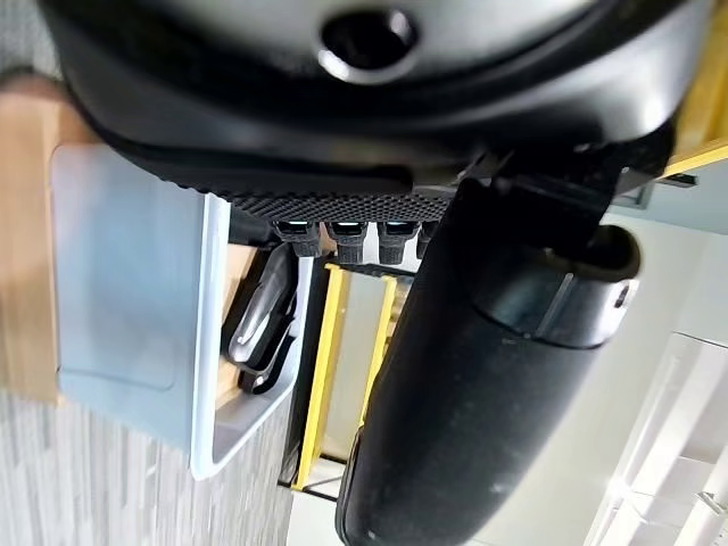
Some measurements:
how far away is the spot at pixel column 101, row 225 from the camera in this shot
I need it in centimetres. Approx. 50.3 cm.
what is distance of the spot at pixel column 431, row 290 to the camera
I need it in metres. Approx. 0.063 m.
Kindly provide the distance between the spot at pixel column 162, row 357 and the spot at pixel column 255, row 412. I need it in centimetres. Approx. 24.5 cm.
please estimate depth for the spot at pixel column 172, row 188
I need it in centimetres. Approx. 46.4 cm.
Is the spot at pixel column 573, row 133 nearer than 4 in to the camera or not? Yep.
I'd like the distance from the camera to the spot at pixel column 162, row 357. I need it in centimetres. Approx. 51.3 cm.
